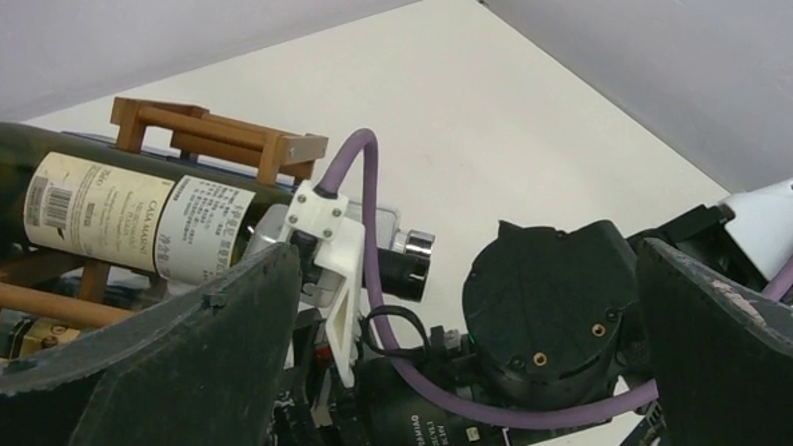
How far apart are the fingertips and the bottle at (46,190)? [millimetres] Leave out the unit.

312

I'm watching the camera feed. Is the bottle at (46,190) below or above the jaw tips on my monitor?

above

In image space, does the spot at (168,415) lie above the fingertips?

no

